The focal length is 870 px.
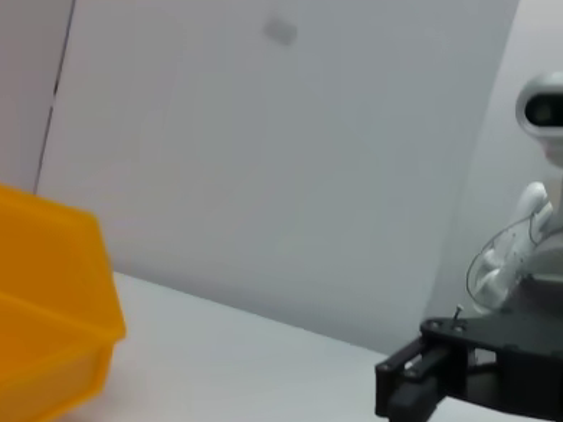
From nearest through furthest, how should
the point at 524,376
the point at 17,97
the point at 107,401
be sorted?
1. the point at 524,376
2. the point at 107,401
3. the point at 17,97

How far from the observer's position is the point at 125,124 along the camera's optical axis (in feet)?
2.753

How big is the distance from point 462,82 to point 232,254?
0.267 meters

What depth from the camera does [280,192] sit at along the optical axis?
2.719 ft

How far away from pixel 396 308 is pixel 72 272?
410 millimetres

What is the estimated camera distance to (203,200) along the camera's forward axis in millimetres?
840

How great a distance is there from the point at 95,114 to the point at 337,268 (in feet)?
0.896

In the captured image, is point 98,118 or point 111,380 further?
point 98,118

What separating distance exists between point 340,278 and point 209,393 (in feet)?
0.864

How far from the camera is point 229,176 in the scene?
0.833 metres

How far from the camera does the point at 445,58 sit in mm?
793

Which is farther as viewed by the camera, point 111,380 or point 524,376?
point 111,380

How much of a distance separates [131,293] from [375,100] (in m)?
0.283

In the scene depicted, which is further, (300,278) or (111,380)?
(300,278)

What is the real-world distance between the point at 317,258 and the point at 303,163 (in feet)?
0.301

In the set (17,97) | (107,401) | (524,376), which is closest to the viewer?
(524,376)

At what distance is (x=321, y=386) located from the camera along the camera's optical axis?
0.670m

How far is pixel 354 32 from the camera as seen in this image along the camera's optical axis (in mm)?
799

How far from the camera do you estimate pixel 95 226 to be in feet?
1.632

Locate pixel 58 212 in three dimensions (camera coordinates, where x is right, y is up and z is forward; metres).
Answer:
(-0.126, -0.001, 0.497)

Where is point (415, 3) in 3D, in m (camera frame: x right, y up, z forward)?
(0.119, 0.185, 0.790)

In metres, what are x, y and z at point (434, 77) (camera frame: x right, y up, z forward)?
(0.138, 0.121, 0.797)

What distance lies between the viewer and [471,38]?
0.788 meters
